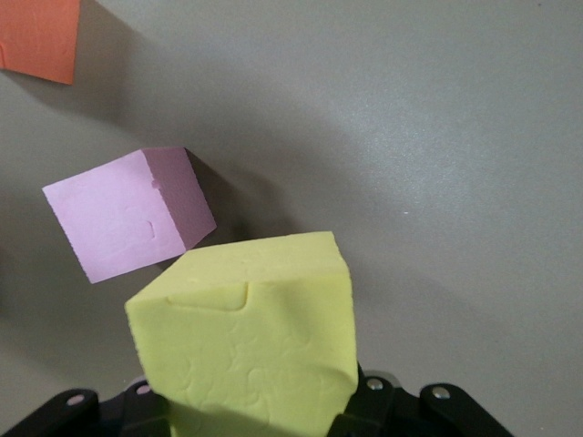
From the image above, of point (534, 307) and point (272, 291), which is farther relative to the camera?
point (534, 307)

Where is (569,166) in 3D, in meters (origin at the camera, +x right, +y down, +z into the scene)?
(0.170, -0.033, 0.215)

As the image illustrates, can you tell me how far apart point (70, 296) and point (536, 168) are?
33.9 cm

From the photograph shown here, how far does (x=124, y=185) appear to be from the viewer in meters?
0.18

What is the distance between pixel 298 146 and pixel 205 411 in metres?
0.17

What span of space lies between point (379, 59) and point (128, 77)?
160 millimetres

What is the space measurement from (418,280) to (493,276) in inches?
1.93

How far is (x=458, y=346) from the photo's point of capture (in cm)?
24.8

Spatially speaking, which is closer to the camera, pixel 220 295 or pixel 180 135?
pixel 220 295

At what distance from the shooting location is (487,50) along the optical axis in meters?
0.20

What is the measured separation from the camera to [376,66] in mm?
213

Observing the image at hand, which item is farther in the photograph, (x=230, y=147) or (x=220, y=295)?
(x=230, y=147)

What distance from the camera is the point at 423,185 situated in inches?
8.90

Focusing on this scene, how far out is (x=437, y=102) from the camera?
21.4 cm

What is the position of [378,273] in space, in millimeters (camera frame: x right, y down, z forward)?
(58, 37, 242)

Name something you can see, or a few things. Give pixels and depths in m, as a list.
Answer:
- yellow block (255, 342): 0.100 m

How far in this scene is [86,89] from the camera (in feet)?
0.76

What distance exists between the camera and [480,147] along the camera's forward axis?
0.22m
